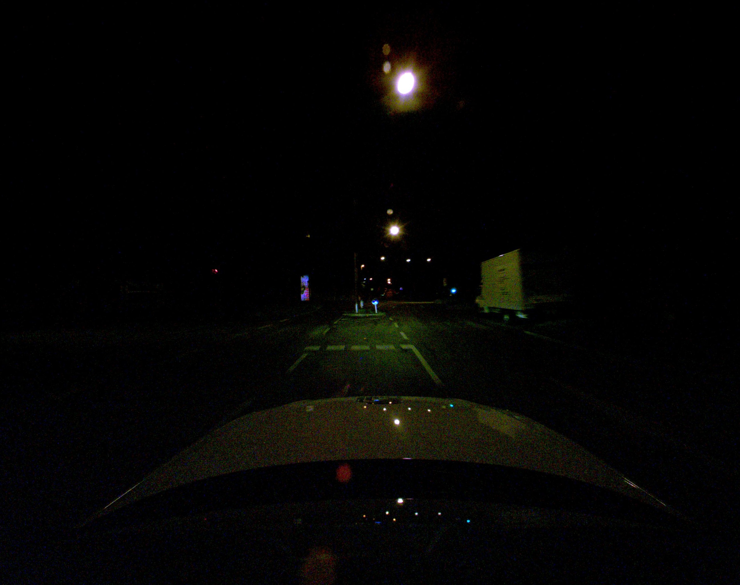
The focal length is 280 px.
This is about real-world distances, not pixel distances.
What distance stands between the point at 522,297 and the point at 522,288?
1.11ft

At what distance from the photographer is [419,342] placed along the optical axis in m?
8.34

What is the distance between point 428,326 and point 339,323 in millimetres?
4655

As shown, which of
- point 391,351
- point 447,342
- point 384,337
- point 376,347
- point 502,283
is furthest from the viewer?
point 502,283

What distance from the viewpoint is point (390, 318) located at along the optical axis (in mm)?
15846

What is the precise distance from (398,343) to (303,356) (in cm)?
286

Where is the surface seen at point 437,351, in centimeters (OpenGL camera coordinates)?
(159, -152, -710)

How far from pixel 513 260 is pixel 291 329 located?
9.52 m

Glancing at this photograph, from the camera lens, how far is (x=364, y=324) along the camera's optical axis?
13.2 meters

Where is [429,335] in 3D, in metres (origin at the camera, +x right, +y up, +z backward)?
(1.86, -1.51, -9.56)

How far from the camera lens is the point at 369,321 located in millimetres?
14564

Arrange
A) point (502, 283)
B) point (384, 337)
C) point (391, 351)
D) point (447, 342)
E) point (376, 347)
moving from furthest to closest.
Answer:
point (502, 283)
point (384, 337)
point (447, 342)
point (376, 347)
point (391, 351)

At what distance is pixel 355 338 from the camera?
9.13 m

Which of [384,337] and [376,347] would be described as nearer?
[376,347]

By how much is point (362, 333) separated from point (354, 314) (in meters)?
8.22

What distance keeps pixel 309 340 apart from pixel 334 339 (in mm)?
777

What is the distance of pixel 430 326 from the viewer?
39.5ft

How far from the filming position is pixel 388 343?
836 centimetres

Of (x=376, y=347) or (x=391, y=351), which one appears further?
(x=376, y=347)

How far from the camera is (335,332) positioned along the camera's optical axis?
1059 cm

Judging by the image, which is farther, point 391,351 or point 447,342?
point 447,342

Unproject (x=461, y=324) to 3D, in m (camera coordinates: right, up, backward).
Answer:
(3.96, -1.49, -12.64)

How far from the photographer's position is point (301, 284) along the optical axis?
121 ft
